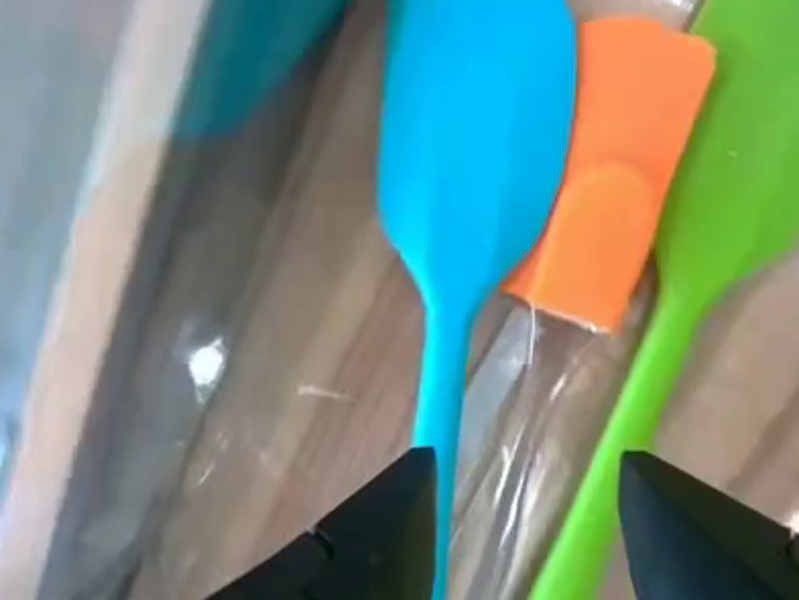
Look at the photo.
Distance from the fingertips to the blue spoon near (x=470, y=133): 3 in.
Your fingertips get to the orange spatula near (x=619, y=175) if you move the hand 1 in to the right, 2 in up and 2 in forward.
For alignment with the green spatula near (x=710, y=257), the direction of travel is right.
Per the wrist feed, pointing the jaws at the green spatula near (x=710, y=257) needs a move up.
